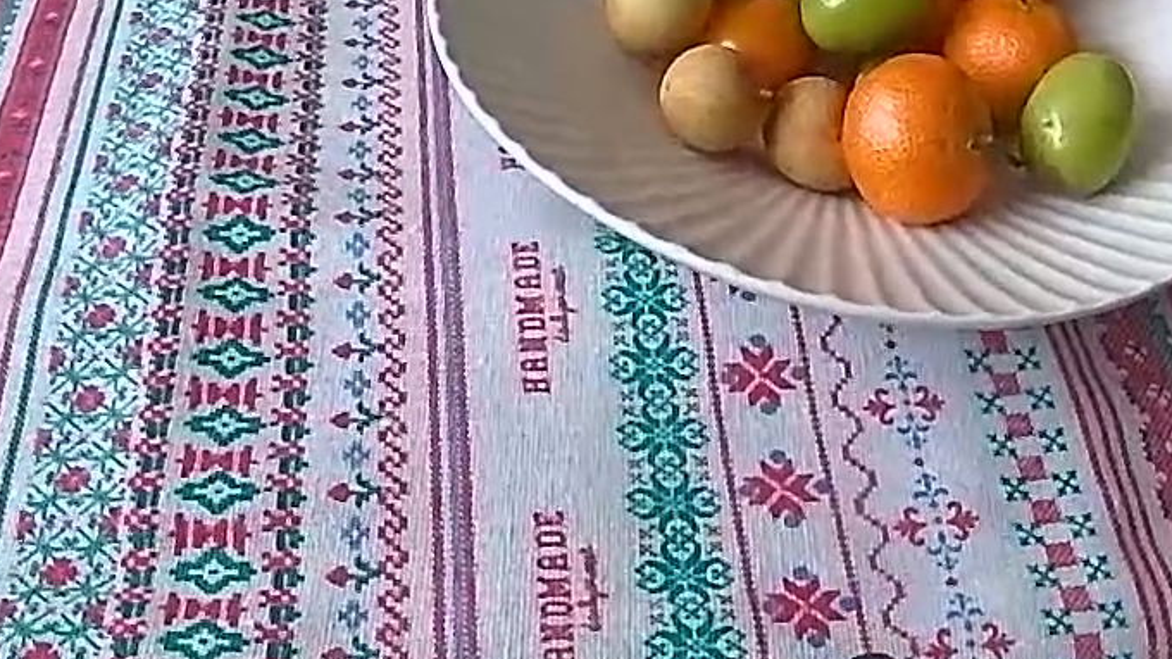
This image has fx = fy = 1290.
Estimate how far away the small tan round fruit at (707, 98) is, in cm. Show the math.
Physical size ~ 2.6 cm
Endpoints: (679, 55), (740, 149)
Size in pixels = sqrt((740 - 679)**2 + (149 - 55)**2) = 112 px
Depth = focal length * physical size / size in pixels = 1290 * 2.6 / 112 = 29.9 cm
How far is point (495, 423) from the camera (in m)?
0.269
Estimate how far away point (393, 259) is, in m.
0.295
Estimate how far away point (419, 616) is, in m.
0.239
